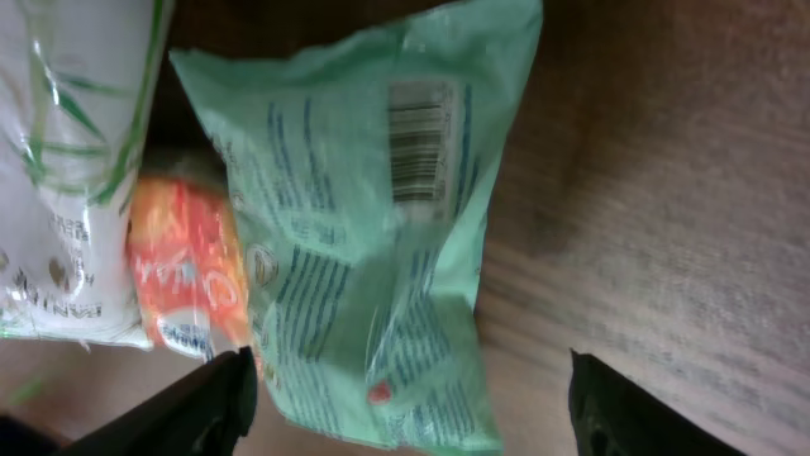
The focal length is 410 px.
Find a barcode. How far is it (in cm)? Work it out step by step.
Position in the image: (420, 107)
Edge pixels: (420, 81), (420, 202)
Size in pixels = 202 − 81 = 121 px
Actual size ≈ 2.3 cm
Depth = focal length × actual size ÷ size in pixels = 410 × 2.3 ÷ 121 = 7.8 cm
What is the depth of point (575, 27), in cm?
8.6
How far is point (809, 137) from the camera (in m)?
0.081
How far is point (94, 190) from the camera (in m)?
0.106
